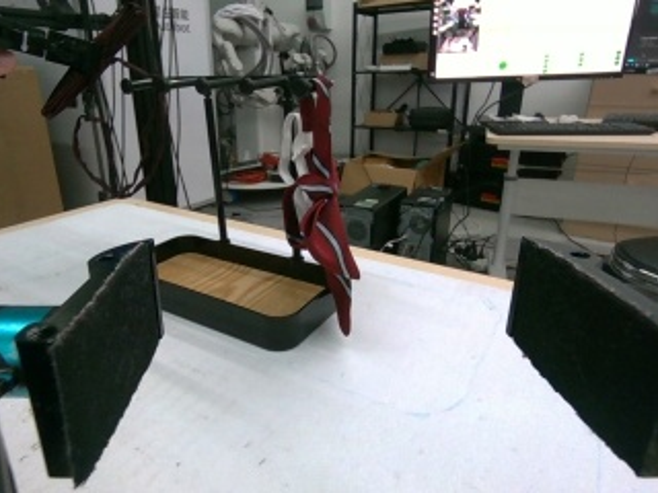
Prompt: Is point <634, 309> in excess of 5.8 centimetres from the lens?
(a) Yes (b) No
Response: a

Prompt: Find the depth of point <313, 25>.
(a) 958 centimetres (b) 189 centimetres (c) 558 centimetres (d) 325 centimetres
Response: d

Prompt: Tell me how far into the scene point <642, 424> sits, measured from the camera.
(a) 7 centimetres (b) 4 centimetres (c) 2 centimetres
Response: a

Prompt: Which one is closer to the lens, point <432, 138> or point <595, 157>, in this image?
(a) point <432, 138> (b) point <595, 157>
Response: b

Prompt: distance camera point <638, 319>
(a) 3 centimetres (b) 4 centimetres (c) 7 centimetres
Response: c

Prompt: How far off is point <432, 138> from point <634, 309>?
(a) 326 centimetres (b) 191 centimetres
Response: a

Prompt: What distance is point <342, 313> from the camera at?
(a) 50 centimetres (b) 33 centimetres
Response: b

